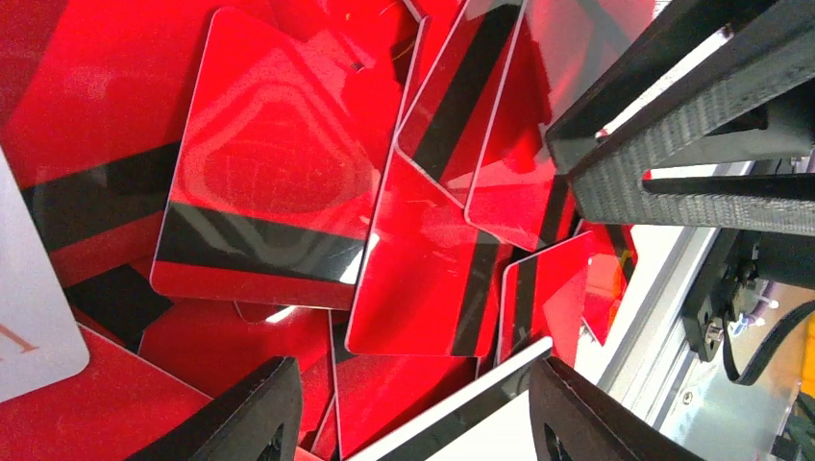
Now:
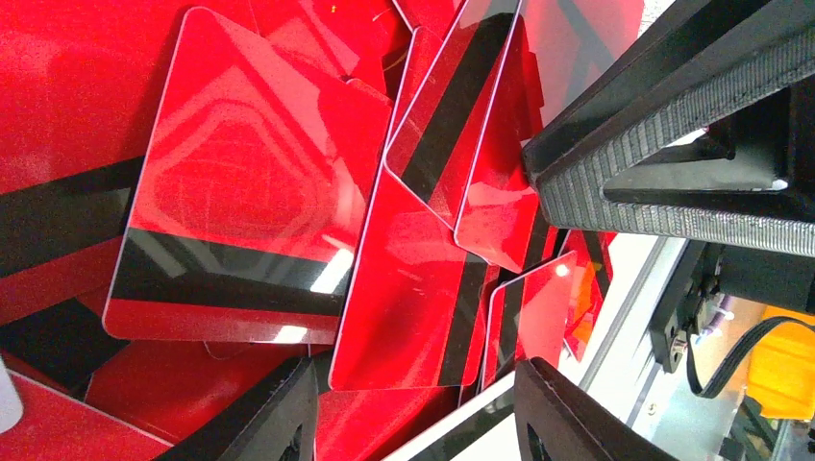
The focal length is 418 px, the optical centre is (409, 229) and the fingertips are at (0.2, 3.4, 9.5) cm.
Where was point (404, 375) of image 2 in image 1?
[417, 343]
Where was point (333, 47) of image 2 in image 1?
[345, 42]
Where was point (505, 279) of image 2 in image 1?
[517, 256]
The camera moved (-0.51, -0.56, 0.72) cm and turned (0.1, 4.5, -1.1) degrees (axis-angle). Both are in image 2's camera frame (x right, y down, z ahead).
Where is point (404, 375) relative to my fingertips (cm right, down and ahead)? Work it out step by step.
Match in image 1: (417, 343)
Lens distortion: small
Without the rotation = (417, 343) rotated by (-0.1, -4.5, 1.1) degrees = (382, 344)
Shift in y = 344 - 375 = -31 px
Pixels from centre = 344 - 229 = 115 px
Depth = (focal length × move down - pixels from centre × move ahead) / shift = (418 × (-0.56) - 115 × 0.72) / (-31) = (-234.08 - 82.8) / (-31) = -316.88 / (-31) = 10.2 cm
Right of the camera = (x - centre x) × depth / focal length = (404 - 409) × 10.2 / 418 = -0.1 cm
Down from the camera = (y - centre y) × depth / focal length = (375 - 229) × 10.2 / 418 = 3.6 cm
From the fingertips = (right, down, depth) - fingertips = (-0.1, 3.6, 10.2) - (0.2, 3.4, 9.5) = (-0.3, 0.2, 0.7) cm
Between the fingers? maybe
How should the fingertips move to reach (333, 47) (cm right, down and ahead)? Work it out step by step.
Match in image 1: (345, 42)
Lens distortion: small
Without the rotation = (345, 42) rotated by (-0.1, -4.5, 1.1) degrees = (315, 39)
Shift in x = 315 - 333 = -18 px
Pixels from centre = 315 - 409 = -94 px
Depth = (focal length × move right - pixels from centre × move ahead) / shift = (418 × (-0.51) - (-94) × 0.72) / (-18) = (-213.18 - (-67.68)) / (-18) = -145.5 / (-18) = 8.1 cm
Right of the camera = (x - centre x) × depth / focal length = (333 - 409) × 8.1 / 418 = -1.5 cm
Down from the camera = (y - centre y) × depth / focal length = (47 - 229) × 8.1 / 418 = -3.5 cm
From the fingertips = (right, down, depth) - fingertips = (-1.5, -3.5, 8.1) - (0.2, 3.4, 9.5) = (-1.7, -6.9, -1.4) cm
Between the fingers? no
